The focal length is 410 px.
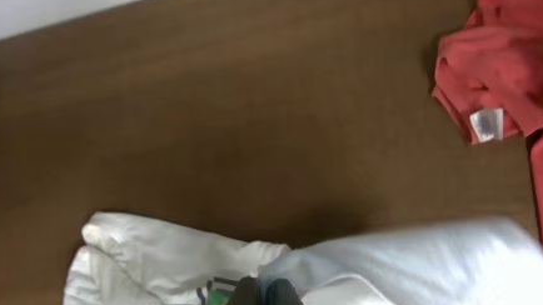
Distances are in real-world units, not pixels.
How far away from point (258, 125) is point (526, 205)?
327mm

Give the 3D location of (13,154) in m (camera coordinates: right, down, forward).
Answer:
(-0.398, 0.003, 0.612)

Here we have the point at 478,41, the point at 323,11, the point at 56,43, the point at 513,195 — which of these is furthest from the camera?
the point at 56,43

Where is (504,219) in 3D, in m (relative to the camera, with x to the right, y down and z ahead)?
(0.258, 0.074, 0.452)

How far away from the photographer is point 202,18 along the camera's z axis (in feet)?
2.01

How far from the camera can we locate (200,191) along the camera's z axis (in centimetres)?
53.3

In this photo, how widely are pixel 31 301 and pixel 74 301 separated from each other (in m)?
0.08

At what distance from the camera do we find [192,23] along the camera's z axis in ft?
2.01

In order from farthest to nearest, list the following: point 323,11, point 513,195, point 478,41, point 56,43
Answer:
point 56,43
point 323,11
point 478,41
point 513,195

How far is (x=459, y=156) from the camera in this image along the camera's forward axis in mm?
480

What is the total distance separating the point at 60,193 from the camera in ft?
1.89

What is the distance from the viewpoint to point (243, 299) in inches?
3.15

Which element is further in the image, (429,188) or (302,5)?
(302,5)

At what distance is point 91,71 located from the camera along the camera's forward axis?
2.056 ft

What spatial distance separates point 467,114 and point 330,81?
0.17 m

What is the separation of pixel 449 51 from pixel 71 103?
1.772ft

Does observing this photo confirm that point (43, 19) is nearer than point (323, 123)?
No

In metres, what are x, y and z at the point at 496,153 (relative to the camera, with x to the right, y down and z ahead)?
(0.260, 0.001, 0.474)

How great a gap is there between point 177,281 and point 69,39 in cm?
43.7

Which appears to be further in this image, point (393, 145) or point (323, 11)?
point (323, 11)

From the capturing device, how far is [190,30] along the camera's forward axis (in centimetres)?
61.0

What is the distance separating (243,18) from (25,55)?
1.236 ft

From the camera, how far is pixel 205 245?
503 millimetres
